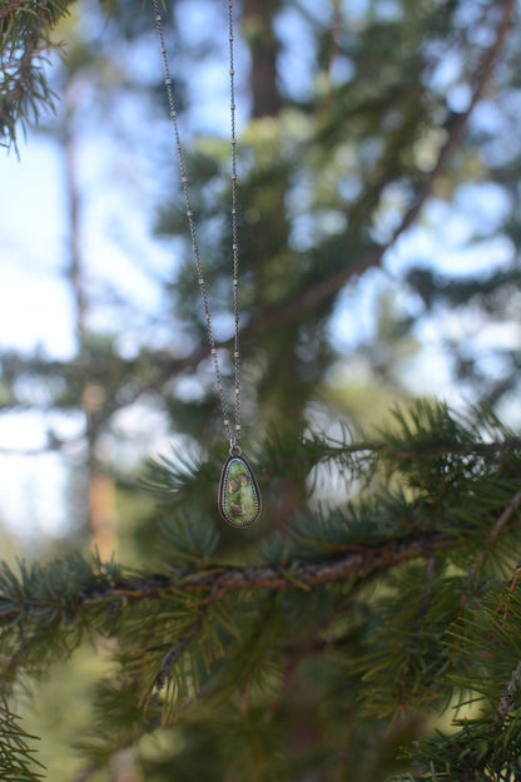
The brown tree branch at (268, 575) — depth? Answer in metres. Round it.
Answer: 0.32 m
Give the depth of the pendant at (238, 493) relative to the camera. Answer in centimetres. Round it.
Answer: 33 cm
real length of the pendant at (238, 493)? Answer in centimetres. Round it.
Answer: 3 cm
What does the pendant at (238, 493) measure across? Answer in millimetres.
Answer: 15 mm
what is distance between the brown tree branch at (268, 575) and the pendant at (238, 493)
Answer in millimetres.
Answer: 32 mm
